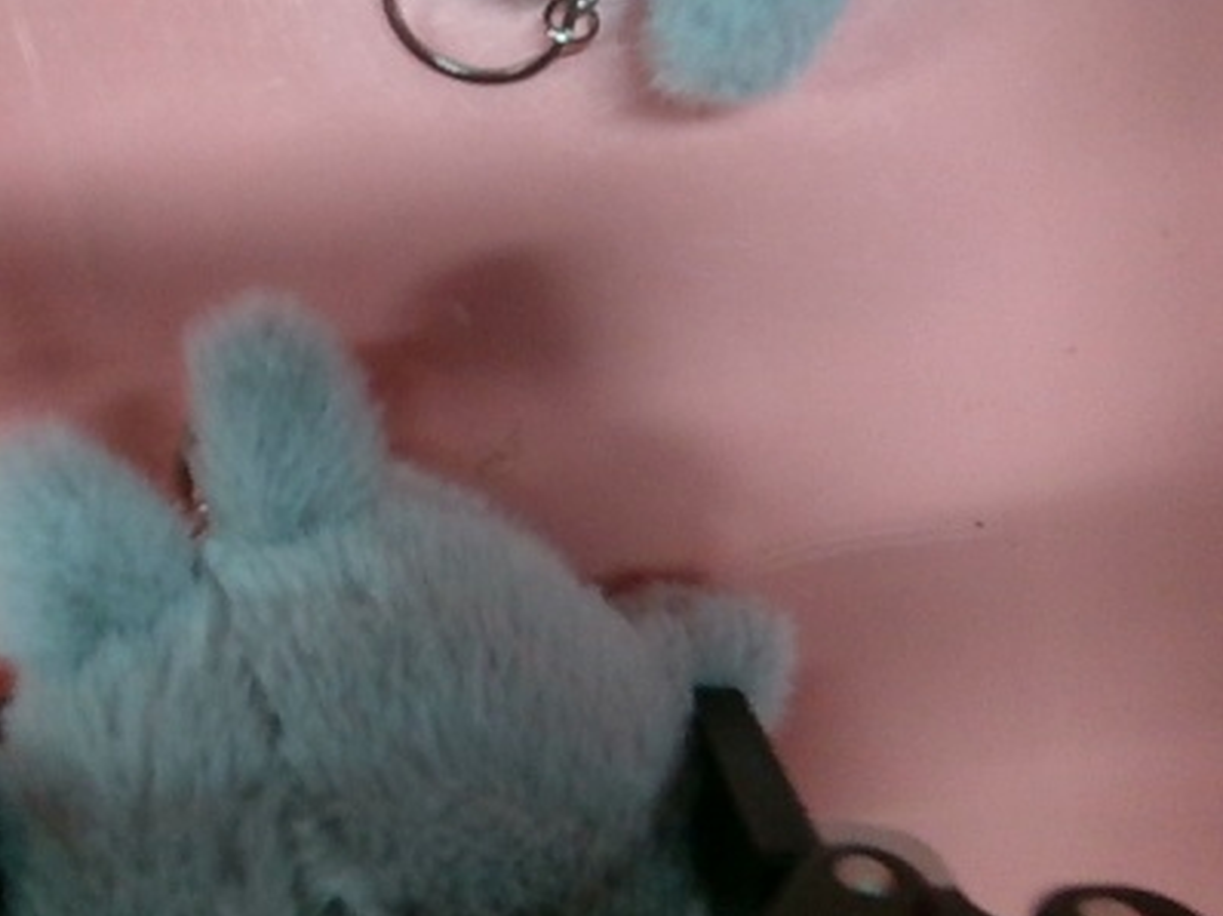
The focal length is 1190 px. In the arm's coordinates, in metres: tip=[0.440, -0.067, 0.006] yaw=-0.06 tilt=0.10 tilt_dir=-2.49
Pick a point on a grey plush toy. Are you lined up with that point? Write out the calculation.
Grey plush toy: pixel (348, 766)
Where the gripper would land: (376, 696)
Offset right in the picture ≈ 0.005 m (as if seen from straight overhead; perspective puts the point's pixel left of the landing spot)
Offset up in the picture ≈ 0.025 m (as if seen from straight overhead; perspective puts the point's pixel below the landing spot)
Picture right, in the arm's axes = (cos(yaw), sin(yaw)) = (cos(-0.06), sin(-0.06)) = (0.998, -0.060)
Picture up, in the arm's axes = (-sin(yaw), cos(yaw)) = (0.060, 0.998)
Move = offset right × picture right + offset up × picture up = 0.005 × (0.998, -0.060) + 0.025 × (0.060, 0.998) = (0.006, 0.025) m
Target = tip + move = (0.440, -0.067) + (0.006, 0.025) = (0.446, -0.042) m
Length of the move = √(0.006² + 0.025²) = 0.026 m
Lined up (within 0.02 m)? 0.026 ≥ 0.02, so no
